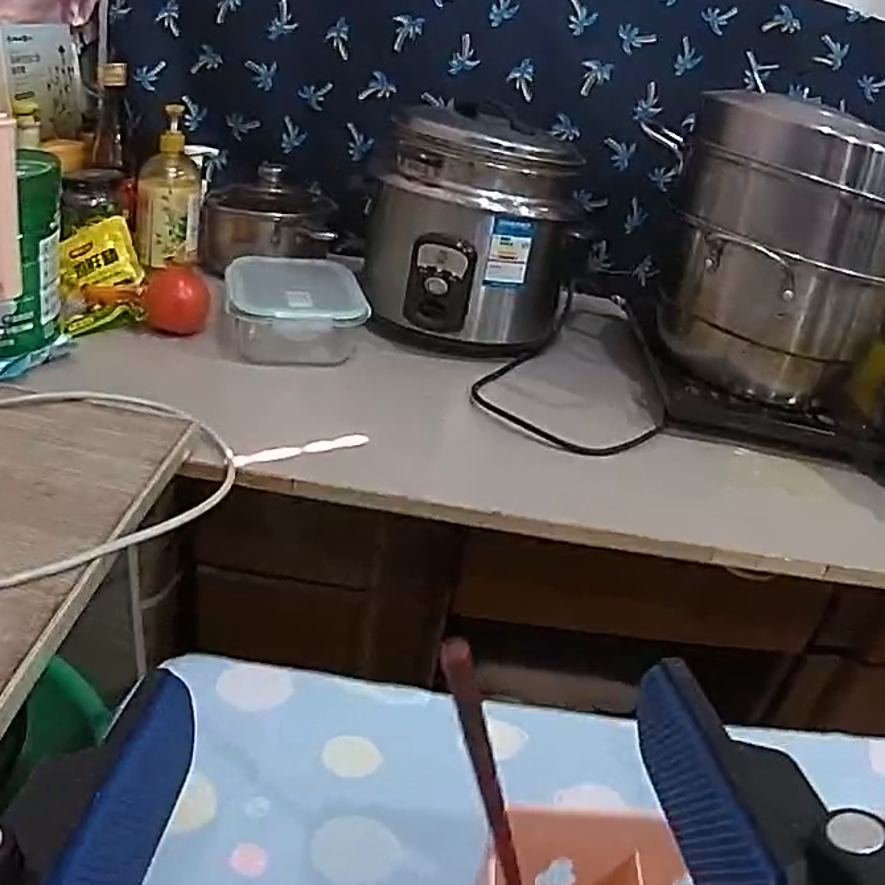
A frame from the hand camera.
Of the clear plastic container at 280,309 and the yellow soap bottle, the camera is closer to the clear plastic container.
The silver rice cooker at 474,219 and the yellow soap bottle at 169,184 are 16 in apart.
